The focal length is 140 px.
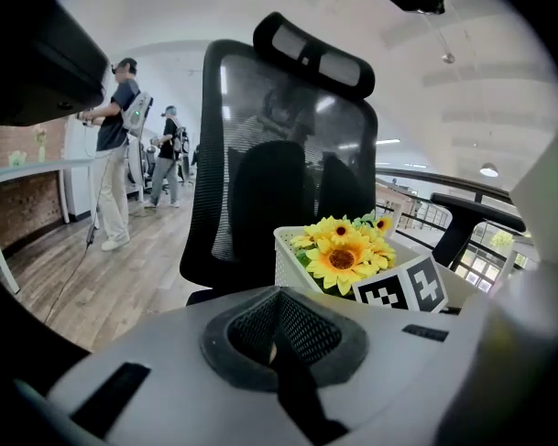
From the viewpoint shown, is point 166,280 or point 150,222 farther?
point 150,222

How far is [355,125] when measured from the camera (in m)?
0.291

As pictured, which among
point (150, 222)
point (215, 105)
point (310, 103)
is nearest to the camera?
point (215, 105)

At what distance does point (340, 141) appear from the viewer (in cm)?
28.2

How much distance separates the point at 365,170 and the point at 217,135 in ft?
1.136

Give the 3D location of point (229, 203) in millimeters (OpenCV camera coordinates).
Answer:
(-84, -33, 227)

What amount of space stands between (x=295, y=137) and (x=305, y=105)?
3.59 inches

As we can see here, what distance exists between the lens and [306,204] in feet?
0.915

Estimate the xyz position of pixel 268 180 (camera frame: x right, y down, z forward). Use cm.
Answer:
(-2.0, -7.5, 24.0)

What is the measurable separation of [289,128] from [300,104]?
7.3 centimetres

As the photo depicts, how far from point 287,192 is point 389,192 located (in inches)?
34.21

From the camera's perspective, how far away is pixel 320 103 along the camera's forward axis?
254 mm

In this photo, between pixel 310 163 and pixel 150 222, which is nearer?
pixel 310 163

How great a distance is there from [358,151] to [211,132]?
0.336 meters

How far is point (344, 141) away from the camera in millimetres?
286

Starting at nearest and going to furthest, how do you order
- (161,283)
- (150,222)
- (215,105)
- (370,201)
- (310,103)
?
(215,105)
(310,103)
(370,201)
(161,283)
(150,222)

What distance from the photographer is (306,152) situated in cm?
25.7

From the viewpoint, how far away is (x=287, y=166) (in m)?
0.246

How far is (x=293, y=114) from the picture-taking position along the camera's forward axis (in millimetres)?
236

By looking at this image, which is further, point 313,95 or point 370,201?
point 370,201

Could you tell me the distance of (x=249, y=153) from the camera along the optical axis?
0.716 ft

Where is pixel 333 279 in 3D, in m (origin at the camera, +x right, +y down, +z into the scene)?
(0.070, 0.073, 0.165)

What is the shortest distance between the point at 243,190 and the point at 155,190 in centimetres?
242.3
